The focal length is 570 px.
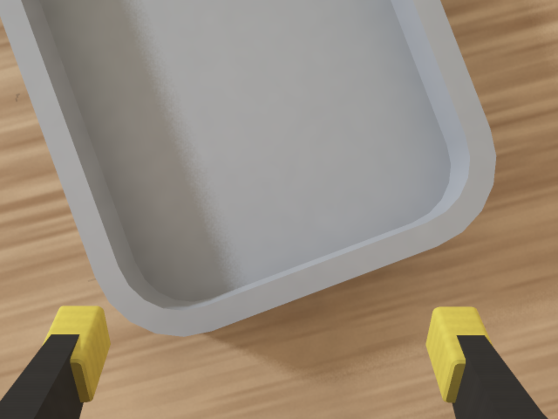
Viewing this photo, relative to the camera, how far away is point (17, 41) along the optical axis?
5.60 inches

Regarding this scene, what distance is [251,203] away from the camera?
157 millimetres

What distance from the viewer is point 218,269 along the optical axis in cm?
15.6

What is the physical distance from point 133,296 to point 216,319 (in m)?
0.021

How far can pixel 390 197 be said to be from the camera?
0.514 ft

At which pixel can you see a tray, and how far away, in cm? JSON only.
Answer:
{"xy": [251, 144], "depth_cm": 15.7}

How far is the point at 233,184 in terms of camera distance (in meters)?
0.157

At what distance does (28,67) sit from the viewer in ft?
0.466

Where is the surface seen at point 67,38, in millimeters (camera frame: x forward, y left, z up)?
(159, 59, 48)

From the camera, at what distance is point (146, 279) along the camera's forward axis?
0.514ft

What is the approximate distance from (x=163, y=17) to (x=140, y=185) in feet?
0.155

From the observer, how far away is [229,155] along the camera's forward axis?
0.157 metres

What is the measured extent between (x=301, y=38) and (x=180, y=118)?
0.132 ft

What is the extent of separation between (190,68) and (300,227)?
54 millimetres

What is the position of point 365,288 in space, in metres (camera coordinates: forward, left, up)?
(0.159, -0.024, -0.022)
